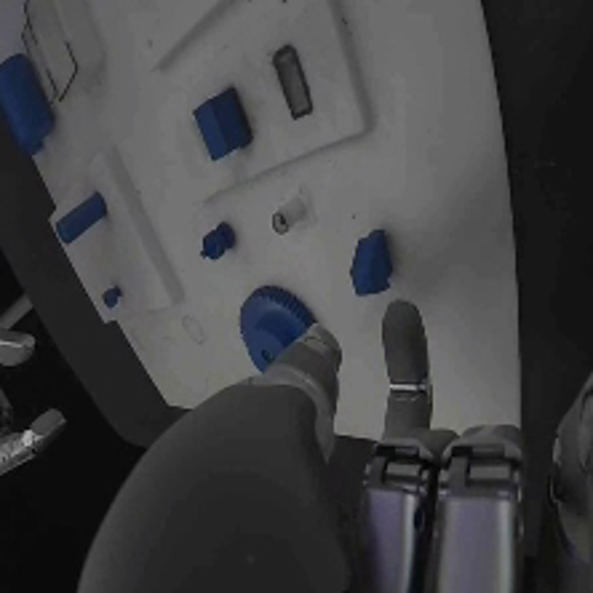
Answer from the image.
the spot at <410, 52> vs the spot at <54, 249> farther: The spot at <54, 249>.
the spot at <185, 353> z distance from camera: 32.2 cm.
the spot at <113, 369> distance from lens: 47.5 cm.
